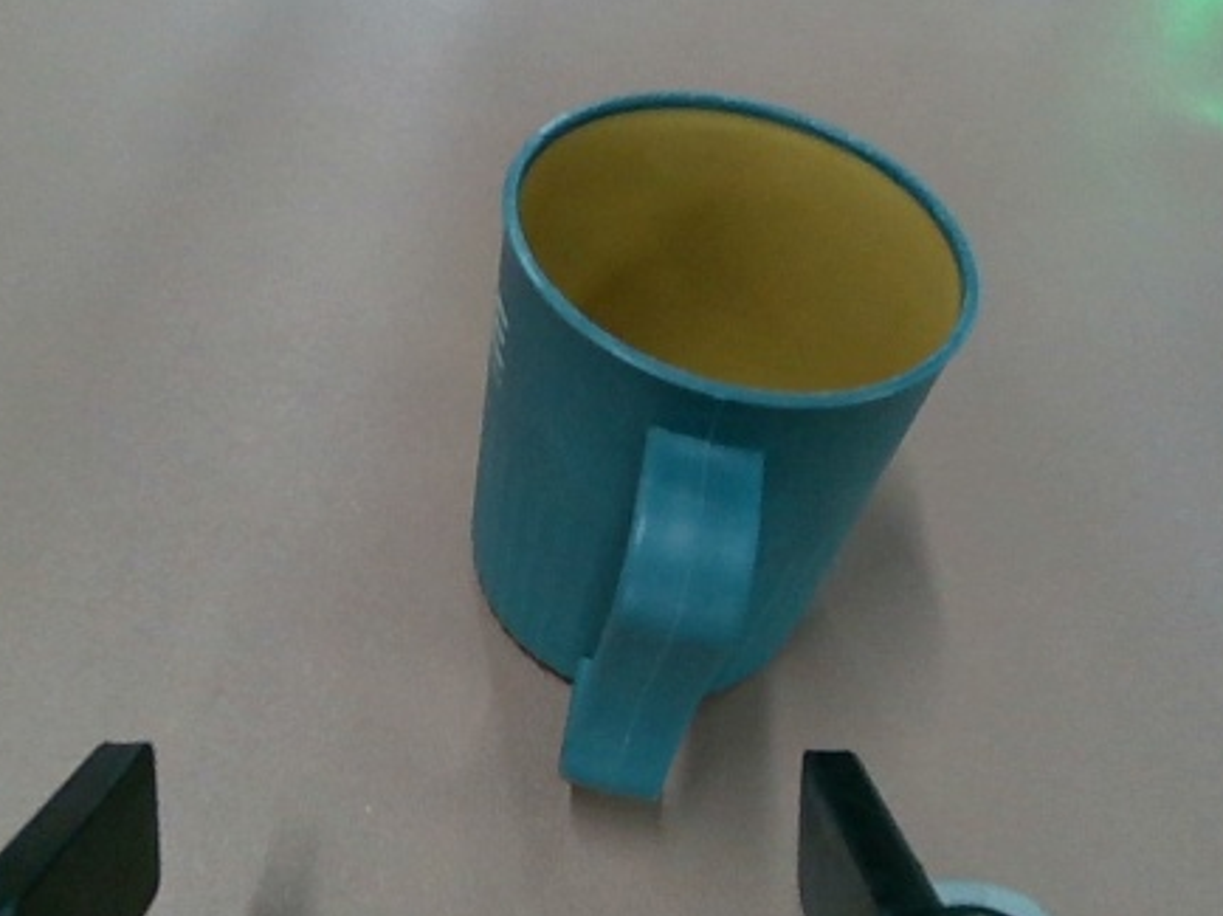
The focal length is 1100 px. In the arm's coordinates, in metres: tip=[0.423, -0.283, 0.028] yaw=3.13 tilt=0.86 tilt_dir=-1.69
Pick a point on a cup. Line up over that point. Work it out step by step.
Cup: at (734, 314)
Spot straight below the gripper: (468, 860)
Offset right in the picture ≈ 0.050 m
Offset up in the picture ≈ 0.099 m
Picture right, in the arm's axes = (cos(yaw), sin(yaw)) = (cos(3.13), sin(3.13)) = (-1.000, 0.012)
Picture up, in the arm's axes = (-sin(yaw), cos(yaw)) = (-0.012, -1.000)
Move = offset right · picture right + offset up · picture up = 0.050 · (-1.000, 0.012) + 0.099 · (-0.012, -1.000) = (-0.051, -0.098) m
New position = tip + move = (0.423, -0.283) + (-0.051, -0.098) = (0.372, -0.381) m
Length of the move = √((-0.051)² + (-0.098)²) = 0.110 m
Already lined up (within 0.02 m)? 0.110 ≥ 0.02, so no
